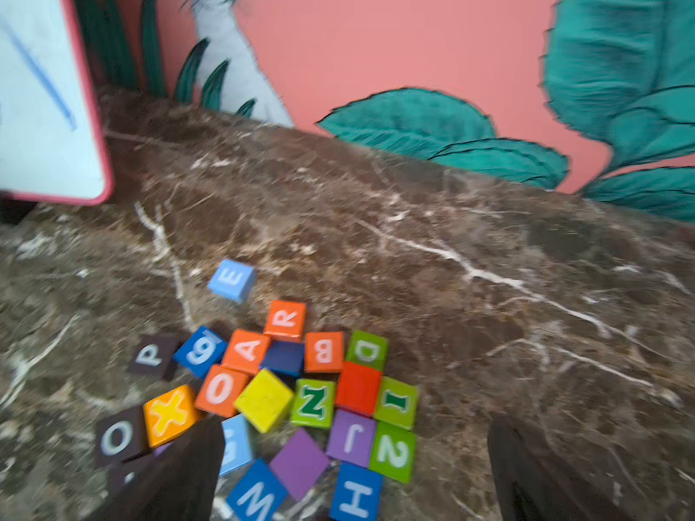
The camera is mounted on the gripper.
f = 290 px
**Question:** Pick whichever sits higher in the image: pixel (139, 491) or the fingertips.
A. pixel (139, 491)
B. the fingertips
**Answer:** B

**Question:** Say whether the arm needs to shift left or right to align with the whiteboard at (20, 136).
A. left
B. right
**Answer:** A

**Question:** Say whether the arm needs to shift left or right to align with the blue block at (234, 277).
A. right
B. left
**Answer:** B

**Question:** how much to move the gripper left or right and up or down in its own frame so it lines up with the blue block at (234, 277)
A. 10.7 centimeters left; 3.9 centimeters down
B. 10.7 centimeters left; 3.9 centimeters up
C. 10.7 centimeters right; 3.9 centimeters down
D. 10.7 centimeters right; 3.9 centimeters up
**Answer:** A

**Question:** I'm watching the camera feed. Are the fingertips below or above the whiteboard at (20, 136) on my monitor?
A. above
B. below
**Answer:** B

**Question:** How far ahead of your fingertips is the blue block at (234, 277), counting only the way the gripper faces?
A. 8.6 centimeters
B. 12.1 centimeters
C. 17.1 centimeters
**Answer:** C

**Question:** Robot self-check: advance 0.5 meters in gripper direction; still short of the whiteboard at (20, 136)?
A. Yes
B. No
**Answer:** B

